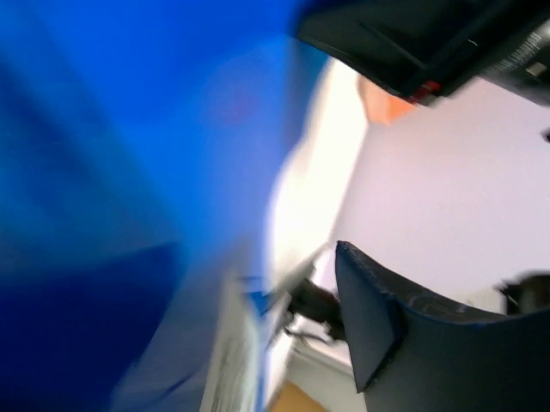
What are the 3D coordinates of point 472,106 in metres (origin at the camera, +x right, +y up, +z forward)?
(0.457, 0.230, 0.749)

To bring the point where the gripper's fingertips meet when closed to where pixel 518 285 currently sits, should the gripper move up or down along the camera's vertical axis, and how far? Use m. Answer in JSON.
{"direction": "down", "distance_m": 0.076}

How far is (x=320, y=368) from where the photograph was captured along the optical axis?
817mm

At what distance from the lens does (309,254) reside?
2.097ft

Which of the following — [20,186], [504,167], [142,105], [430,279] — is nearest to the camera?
[20,186]

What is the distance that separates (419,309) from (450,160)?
2.669ft

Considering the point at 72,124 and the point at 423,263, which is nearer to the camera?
the point at 72,124

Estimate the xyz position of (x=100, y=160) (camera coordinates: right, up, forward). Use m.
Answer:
(-0.051, 0.015, 0.101)

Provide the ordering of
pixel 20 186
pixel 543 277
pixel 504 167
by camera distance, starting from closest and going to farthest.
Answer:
pixel 20 186
pixel 543 277
pixel 504 167

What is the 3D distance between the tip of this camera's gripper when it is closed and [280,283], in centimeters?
32.3

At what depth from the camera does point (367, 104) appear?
66.1 cm

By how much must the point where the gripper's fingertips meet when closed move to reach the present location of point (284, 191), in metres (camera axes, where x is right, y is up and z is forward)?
(0.020, 0.033, 0.171)

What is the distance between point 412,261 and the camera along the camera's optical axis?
0.825 m

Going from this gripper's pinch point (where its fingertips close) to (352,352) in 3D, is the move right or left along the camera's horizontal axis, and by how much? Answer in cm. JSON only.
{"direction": "right", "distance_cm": 3.4}

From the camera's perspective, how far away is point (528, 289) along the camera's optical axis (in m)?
0.391

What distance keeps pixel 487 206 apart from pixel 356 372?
804mm

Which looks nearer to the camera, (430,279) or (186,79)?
(186,79)

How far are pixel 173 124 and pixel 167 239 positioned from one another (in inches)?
1.96

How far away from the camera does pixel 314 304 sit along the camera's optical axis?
0.593 metres

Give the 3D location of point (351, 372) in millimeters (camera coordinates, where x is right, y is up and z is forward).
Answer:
(196, -389, 797)

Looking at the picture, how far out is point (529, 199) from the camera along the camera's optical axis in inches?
28.83

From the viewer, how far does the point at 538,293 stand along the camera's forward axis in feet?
1.252

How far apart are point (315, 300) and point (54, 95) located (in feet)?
1.846

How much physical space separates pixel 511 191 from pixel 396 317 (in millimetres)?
844

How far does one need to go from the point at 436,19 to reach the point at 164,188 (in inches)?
6.31

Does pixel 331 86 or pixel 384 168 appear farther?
pixel 384 168

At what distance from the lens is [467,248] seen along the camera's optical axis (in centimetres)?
78.3
